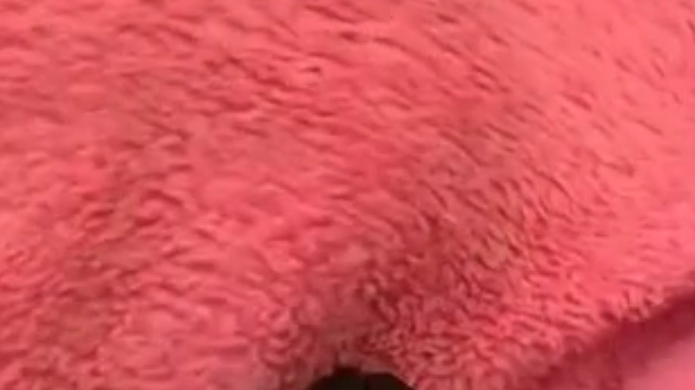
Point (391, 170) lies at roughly 0.111 meters from the camera.
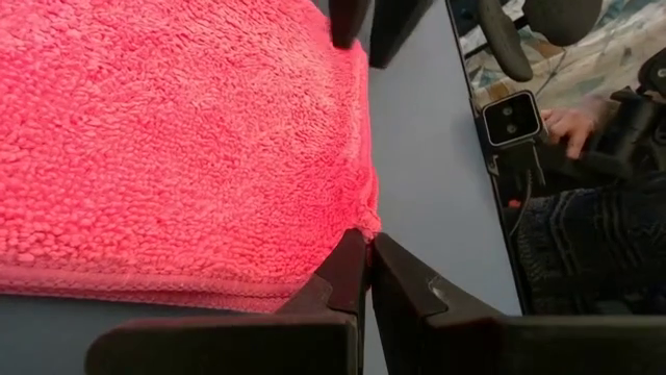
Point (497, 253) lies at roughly 0.322 meters from the camera.
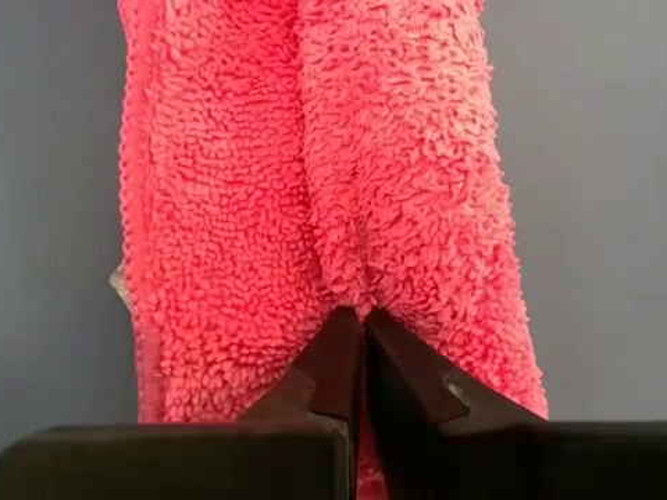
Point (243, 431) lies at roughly 0.035 meters from the camera.
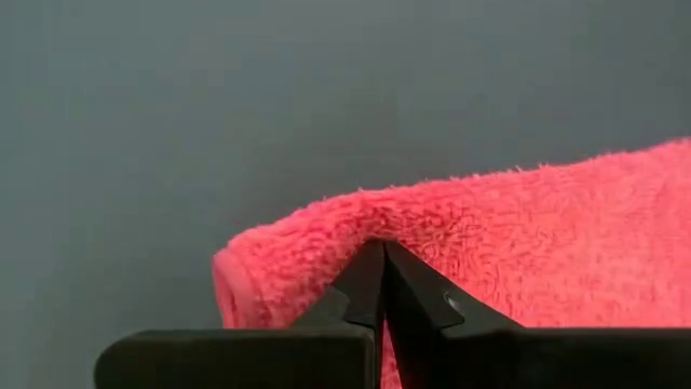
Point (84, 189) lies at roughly 0.120 meters from the camera.
